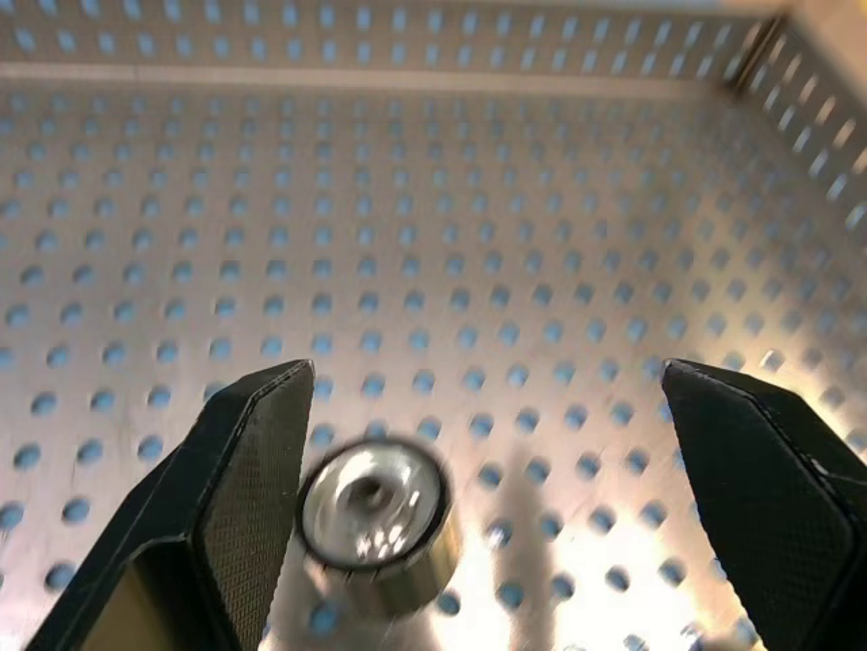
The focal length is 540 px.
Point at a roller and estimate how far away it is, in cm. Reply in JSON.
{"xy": [378, 528], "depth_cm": 10.5}
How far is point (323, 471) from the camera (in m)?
0.116
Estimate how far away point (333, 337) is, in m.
0.167
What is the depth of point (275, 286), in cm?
17.5
